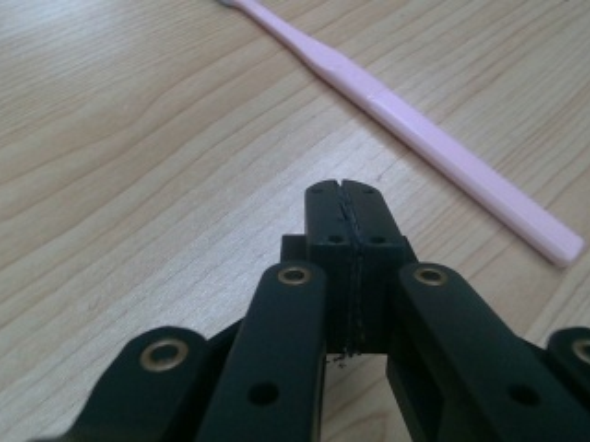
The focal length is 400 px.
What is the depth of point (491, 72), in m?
0.17
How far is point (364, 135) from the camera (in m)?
0.15
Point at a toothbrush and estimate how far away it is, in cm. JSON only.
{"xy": [509, 205], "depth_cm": 13.7}
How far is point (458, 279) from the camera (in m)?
0.07
